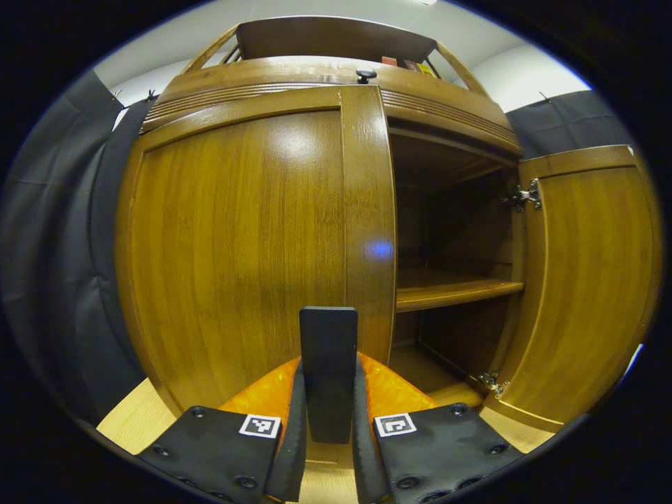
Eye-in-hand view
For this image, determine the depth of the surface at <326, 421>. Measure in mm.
108 millimeters.
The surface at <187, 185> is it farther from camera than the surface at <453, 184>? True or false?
False.
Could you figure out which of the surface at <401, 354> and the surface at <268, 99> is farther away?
The surface at <401, 354>.
